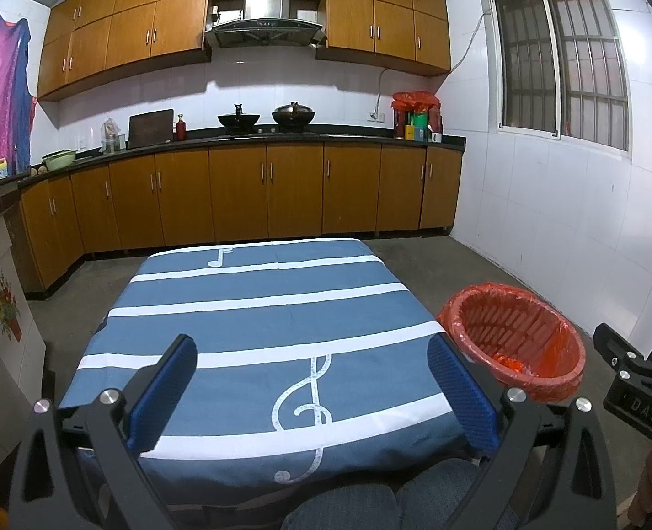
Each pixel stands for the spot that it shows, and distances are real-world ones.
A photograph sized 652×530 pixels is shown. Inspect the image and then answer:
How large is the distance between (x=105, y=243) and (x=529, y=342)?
2384mm

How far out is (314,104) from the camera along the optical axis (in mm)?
2095

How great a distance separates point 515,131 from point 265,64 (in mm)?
1991

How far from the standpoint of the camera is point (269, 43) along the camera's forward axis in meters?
1.71

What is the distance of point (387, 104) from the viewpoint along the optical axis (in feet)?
7.32

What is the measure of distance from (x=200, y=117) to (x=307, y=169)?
1.07 m

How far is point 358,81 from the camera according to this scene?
208.4 centimetres

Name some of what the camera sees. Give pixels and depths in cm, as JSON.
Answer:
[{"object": "basket", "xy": [516, 332], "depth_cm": 49.9}, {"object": "range hood", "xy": [265, 30], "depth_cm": 143.1}, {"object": "bench", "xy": [242, 309], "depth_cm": 43.6}]

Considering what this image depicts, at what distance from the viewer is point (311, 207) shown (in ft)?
6.30

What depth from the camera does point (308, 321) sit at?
0.41m

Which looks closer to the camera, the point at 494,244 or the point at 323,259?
the point at 323,259

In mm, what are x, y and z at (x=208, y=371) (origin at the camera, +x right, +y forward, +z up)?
(-144, 308, -132)

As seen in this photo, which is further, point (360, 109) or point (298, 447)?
point (360, 109)

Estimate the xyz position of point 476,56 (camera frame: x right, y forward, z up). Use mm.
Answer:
(1217, 1513, 1629)

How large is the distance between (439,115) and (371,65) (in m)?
0.76

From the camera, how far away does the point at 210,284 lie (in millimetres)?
502

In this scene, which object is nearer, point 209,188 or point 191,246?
point 209,188

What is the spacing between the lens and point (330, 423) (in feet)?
0.84
